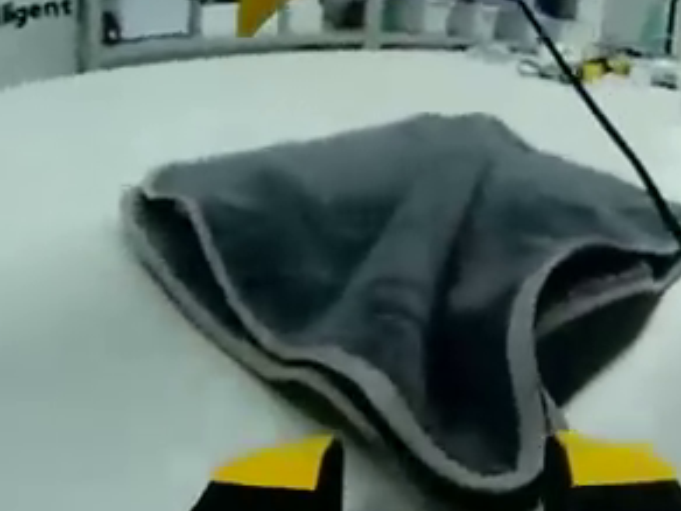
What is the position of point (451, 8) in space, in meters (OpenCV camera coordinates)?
(0.692, -1.657, 2.970)

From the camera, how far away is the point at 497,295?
6.74 inches

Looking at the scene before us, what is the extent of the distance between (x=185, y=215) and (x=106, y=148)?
9.23 inches

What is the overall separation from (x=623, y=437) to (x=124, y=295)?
9.06 inches

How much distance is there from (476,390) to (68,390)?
0.503 ft

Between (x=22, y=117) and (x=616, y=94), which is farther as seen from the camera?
(x=616, y=94)

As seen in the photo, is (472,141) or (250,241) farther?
(472,141)

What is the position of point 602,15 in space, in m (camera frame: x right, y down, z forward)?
(2.860, -2.719, 4.524)

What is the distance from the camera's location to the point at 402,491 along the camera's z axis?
14.2cm

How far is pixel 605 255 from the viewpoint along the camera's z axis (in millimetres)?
195

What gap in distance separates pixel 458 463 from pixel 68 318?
18.5 cm

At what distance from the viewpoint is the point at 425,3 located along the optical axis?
285.9cm

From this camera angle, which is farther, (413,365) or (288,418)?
(288,418)

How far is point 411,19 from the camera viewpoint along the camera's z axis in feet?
9.771

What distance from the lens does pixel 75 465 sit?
5.55 inches

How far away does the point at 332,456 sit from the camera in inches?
4.27

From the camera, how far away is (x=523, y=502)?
120mm
